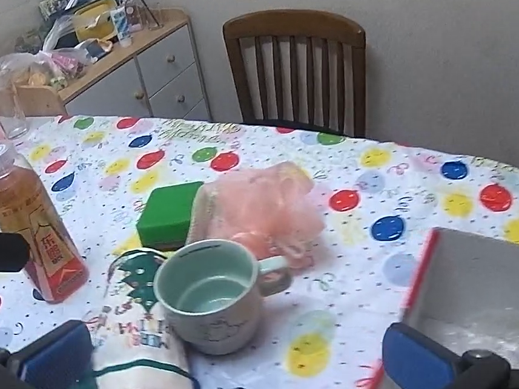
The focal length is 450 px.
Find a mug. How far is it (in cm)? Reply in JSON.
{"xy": [209, 290], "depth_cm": 43.4}
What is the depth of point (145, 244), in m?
0.492
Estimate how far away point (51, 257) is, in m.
0.455
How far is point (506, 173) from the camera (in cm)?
52.1
